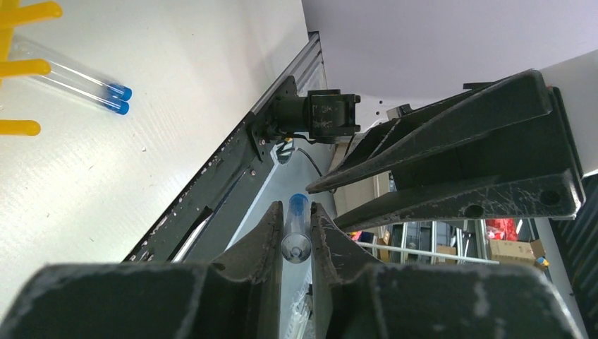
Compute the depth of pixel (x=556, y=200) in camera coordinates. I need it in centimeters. ~14.2 centimeters
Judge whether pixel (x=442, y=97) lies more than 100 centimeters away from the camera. No
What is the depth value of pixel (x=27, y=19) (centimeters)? ~16.4 centimeters
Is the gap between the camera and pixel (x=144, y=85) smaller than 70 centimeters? Yes
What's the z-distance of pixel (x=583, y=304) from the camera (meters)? ~3.353 meters
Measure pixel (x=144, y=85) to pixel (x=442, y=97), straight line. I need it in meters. ~0.695 meters
